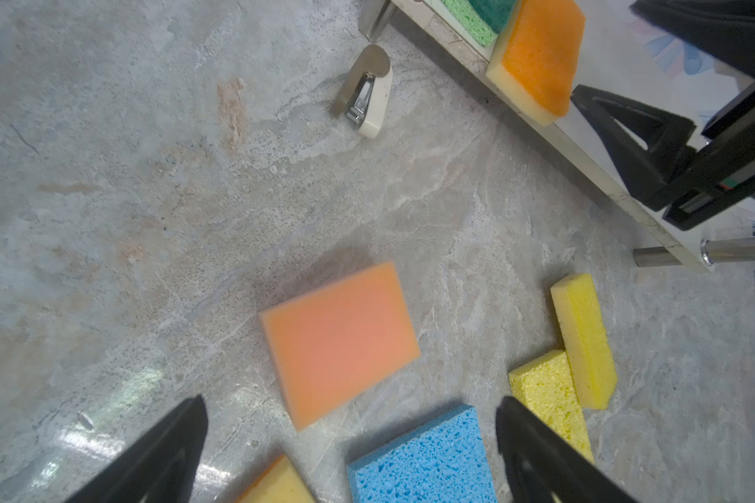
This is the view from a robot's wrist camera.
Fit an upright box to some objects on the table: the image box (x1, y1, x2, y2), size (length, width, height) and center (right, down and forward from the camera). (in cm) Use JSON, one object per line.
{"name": "white stapler", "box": [331, 45, 393, 138], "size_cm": [6.5, 4.0, 2.7], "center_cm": [-1.1, -12.3, 25.0]}

